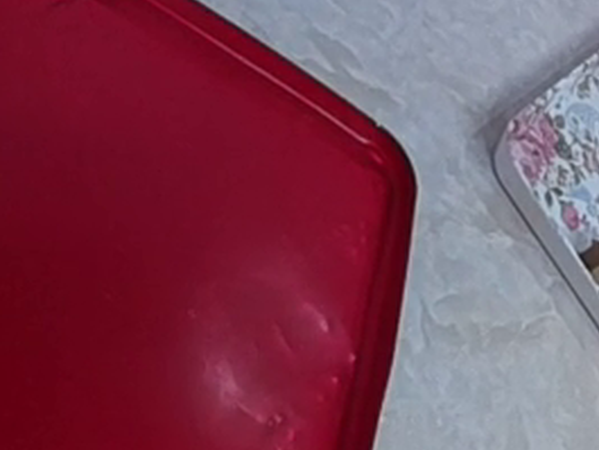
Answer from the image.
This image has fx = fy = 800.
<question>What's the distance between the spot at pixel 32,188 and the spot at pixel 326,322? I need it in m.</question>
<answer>Taking depth into account, the spot at pixel 32,188 and the spot at pixel 326,322 are 0.108 m apart.</answer>
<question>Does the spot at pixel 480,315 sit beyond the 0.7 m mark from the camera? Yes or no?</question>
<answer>no</answer>
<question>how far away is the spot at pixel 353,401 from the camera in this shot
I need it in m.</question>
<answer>The z-distance from the camera to the spot at pixel 353,401 is 0.266 m.</answer>
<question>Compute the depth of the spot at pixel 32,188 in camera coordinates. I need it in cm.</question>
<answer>The z-distance from the camera to the spot at pixel 32,188 is 23.4 cm.</answer>
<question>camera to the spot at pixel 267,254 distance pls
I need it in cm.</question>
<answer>The range from the camera to the spot at pixel 267,254 is 27.3 cm.</answer>
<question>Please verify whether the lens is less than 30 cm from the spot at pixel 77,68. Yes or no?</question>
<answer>yes</answer>
